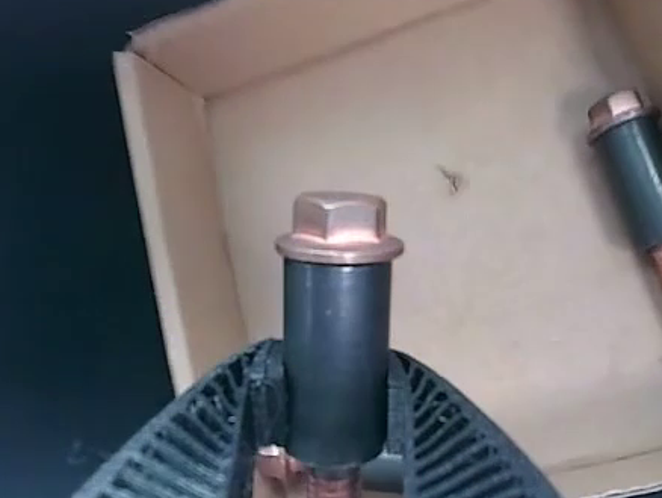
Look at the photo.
> Where along the depth axis is the open cardboard box near 167,161, counting from the camera? In millimeters, please. Digits only.
201
> Let me know the depth of point 309,100. In millimeters, please. Digits only.
229
> distance camera point 579,311
In millimeters, please. Digits only.
192
> What is the true 3D distance from the open cardboard box near 167,161 to point 637,224? In millimeters, please. Digits only.
132
